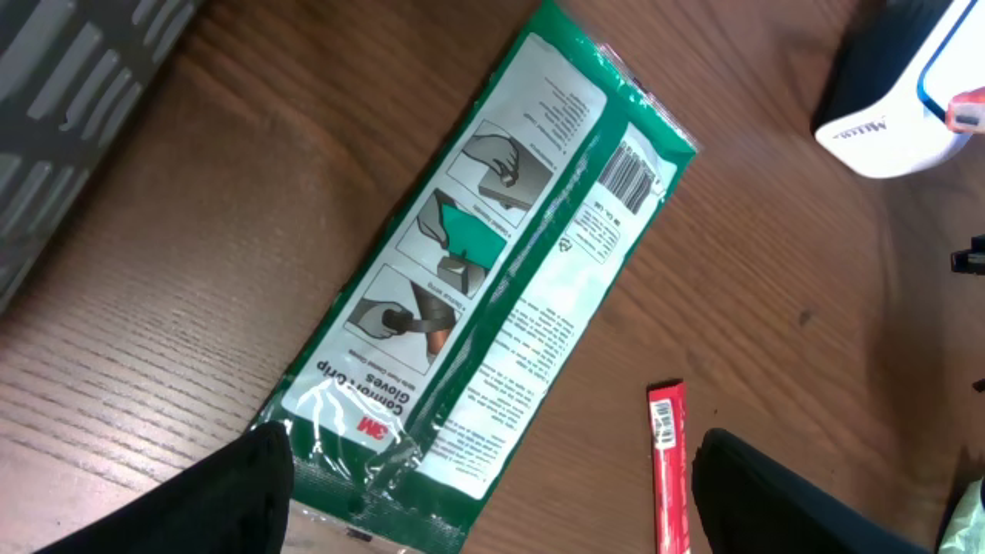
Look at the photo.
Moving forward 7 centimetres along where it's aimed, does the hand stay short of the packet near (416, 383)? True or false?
true
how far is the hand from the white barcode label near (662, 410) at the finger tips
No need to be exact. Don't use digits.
twenty-eight centimetres
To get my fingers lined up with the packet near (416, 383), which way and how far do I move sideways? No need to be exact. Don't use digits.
left four centimetres
